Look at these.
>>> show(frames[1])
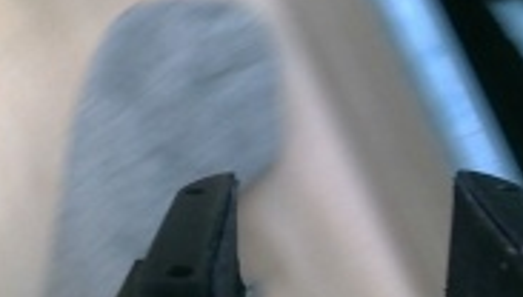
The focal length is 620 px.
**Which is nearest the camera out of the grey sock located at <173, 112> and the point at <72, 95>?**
The grey sock located at <173, 112>.

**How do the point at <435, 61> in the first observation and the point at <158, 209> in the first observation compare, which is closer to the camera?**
The point at <435, 61> in the first observation.

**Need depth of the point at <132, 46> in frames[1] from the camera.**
21.2 cm.

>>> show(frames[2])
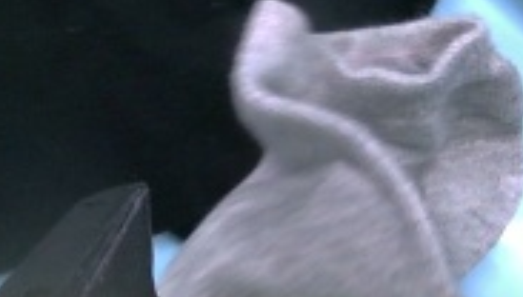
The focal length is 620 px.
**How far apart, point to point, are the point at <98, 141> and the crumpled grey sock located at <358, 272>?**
7.7 cm.

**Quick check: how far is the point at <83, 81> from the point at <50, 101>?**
1.0 cm.

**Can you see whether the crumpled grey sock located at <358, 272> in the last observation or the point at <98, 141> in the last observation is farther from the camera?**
The point at <98, 141> in the last observation.

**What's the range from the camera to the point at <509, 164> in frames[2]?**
12.7 cm.

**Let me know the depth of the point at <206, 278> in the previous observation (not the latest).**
7.4 cm.

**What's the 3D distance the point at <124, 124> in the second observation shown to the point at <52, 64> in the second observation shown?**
2.3 cm.

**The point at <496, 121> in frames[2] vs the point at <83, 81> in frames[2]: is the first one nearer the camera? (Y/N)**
Y.

